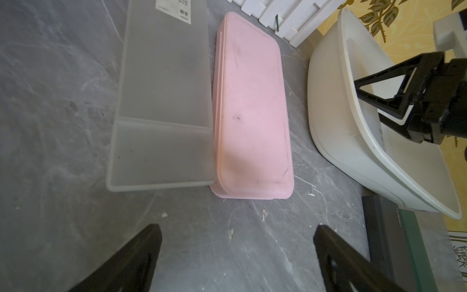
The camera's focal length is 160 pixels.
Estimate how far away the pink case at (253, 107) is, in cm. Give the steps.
Real span ≈ 19.8 cm
Edges: (251, 199), (256, 26)
Span in pixels = sqrt((256 - 251)^2 + (199 - 26)^2) = 173 px
Distance = focal length * real span / span in pixels = 160 * 19.8 / 173 = 18.3 cm
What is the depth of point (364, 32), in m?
0.315
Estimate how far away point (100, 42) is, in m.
0.138
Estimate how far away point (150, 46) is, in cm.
13.4
